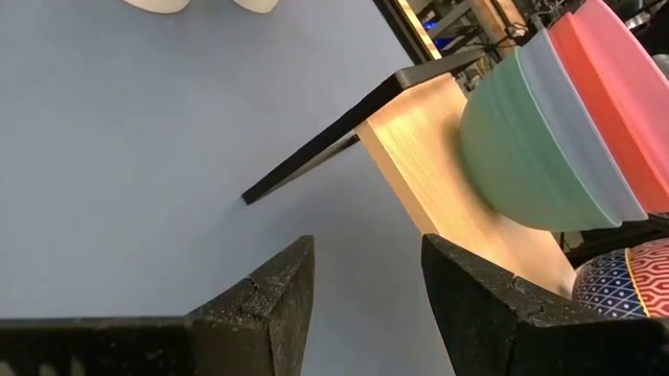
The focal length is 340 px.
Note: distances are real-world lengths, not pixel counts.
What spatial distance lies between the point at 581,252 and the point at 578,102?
667 millimetres

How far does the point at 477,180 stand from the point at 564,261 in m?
0.20

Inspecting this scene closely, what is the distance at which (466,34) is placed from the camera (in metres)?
1.94

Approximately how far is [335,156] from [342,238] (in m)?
0.11

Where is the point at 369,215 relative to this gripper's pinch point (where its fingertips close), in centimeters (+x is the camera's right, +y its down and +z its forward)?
(3.1, 1.3, 32.7)

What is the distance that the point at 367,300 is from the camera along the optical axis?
0.37 meters

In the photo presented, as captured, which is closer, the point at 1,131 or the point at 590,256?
the point at 1,131

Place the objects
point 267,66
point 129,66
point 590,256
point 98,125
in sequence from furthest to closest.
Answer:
point 590,256 > point 267,66 > point 129,66 > point 98,125

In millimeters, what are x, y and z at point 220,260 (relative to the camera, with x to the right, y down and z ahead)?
(-97, 57, 278)

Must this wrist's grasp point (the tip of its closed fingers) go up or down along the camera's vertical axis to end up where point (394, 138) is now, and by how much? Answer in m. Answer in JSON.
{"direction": "up", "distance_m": 0.055}

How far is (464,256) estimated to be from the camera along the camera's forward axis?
3.42 inches

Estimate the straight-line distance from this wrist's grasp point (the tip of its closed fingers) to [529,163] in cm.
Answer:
16.7

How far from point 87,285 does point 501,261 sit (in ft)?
0.96

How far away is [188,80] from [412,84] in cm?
23.1

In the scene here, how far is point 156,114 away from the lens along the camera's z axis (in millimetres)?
289

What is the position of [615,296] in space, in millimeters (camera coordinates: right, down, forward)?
(226, 86, 272)

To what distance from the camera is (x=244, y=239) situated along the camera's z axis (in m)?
0.30

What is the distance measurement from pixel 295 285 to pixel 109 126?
0.848 ft

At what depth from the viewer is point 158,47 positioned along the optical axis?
316 mm

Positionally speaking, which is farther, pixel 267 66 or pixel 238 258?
pixel 267 66

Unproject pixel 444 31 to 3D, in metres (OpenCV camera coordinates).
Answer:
(0.624, -0.927, 1.959)

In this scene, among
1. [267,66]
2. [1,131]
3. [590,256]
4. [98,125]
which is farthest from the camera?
[590,256]

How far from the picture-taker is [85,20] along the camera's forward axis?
0.911 ft

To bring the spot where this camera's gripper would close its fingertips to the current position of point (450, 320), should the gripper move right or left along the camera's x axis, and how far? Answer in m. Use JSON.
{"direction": "right", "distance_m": 0.019}

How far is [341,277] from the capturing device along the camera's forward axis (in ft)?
1.18

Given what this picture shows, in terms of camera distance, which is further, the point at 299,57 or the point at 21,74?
the point at 299,57

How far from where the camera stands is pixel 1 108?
0.22 m
